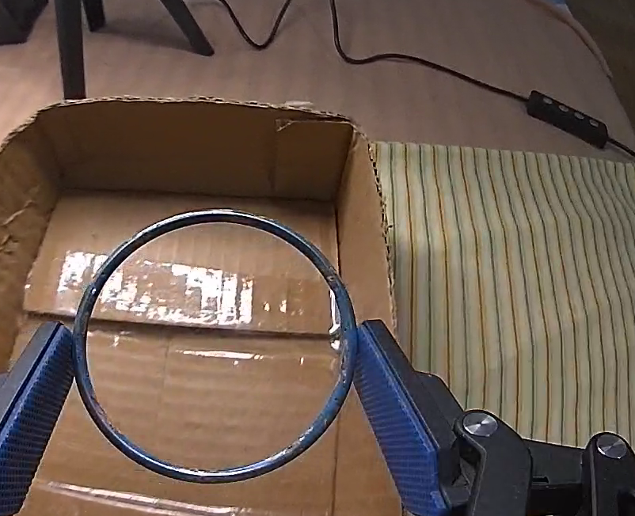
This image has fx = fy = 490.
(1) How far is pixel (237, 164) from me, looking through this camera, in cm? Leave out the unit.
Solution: 23.1
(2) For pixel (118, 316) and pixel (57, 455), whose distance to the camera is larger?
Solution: pixel (118, 316)
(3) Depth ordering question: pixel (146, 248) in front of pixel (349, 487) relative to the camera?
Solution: no
